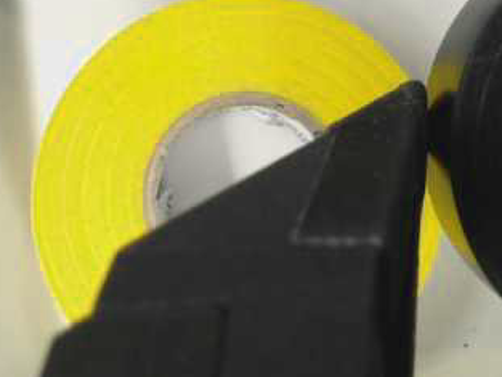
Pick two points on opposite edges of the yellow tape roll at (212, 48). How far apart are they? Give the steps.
Physical size: about 6.5 cm
Edges: (32, 226), (325, 11)
Apparent size = sqrt((325 - 32)^2 + (226 - 11)^2) = 363 px
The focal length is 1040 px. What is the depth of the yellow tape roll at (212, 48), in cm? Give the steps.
Distance = focal length * physical size / apparent size = 1040 * 6.5 / 363 = 18.6 cm
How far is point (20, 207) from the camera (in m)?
0.20
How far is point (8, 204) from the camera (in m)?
0.20
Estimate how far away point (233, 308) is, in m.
0.08
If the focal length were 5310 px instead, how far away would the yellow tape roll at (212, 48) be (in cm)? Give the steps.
Distance = focal length * physical size / apparent size = 5310 * 6.5 / 363 = 95.1 cm
